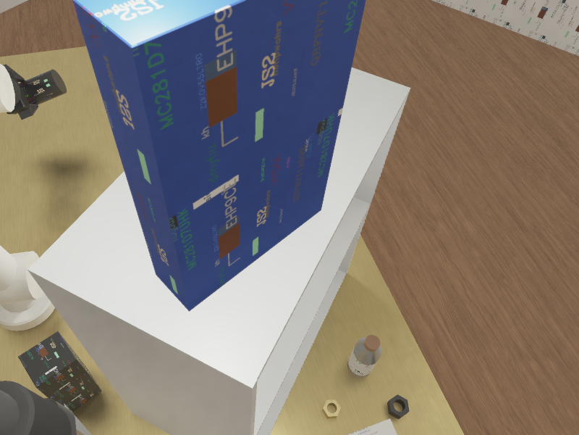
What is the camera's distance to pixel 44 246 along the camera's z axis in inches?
45.26

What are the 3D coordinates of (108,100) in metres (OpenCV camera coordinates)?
(-0.117, -0.076, 0.304)

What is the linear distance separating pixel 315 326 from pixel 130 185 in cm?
76.6

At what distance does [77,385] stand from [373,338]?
22.41 inches

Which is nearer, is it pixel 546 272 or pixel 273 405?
pixel 273 405

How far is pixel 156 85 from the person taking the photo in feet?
0.856

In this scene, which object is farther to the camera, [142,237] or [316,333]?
[316,333]

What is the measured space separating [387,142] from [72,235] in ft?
1.710

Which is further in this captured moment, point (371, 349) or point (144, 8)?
point (371, 349)

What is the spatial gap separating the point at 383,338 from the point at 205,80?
2.974 feet

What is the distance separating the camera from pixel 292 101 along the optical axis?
370 millimetres

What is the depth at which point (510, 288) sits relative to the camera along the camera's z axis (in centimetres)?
206.8

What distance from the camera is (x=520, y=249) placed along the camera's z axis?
220.0cm

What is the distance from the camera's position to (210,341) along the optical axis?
0.459 metres

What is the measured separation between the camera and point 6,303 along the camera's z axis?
0.957 m

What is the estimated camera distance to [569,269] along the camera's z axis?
215.5 cm

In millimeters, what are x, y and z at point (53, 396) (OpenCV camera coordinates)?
(-423, 319, 839)
